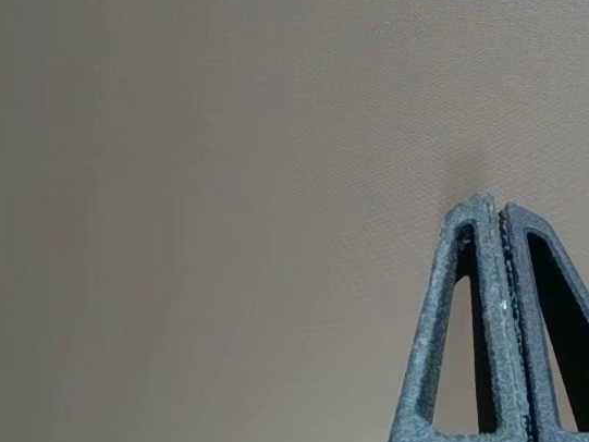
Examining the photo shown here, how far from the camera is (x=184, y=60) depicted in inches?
16.83

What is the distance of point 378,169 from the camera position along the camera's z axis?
0.459 meters

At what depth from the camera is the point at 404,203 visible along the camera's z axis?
47.4 cm

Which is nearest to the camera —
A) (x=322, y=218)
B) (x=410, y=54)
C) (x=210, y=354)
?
(x=410, y=54)

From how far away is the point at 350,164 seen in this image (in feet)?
1.509

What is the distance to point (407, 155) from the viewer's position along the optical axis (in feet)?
1.480

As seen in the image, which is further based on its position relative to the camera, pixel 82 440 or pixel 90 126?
pixel 82 440

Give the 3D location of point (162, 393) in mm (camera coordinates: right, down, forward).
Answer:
(-106, 143, 615)

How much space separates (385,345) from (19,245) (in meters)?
0.269

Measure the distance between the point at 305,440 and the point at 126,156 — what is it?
1.028ft

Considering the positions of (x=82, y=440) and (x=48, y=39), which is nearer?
(x=48, y=39)

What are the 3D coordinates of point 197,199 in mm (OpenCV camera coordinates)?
(-61, -13, 487)

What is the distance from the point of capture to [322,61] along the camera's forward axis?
41.9cm

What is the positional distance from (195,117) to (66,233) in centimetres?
13.3

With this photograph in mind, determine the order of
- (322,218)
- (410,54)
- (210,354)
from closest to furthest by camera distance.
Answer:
(410,54)
(322,218)
(210,354)

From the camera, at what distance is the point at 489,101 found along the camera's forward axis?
0.422m

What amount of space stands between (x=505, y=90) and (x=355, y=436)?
35.7cm

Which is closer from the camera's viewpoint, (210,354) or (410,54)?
(410,54)

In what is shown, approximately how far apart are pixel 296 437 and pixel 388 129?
0.326 meters

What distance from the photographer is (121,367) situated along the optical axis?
597 mm

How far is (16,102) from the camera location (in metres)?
0.456

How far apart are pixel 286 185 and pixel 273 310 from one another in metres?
0.115

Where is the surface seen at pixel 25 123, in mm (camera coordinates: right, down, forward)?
(-156, -57, 464)
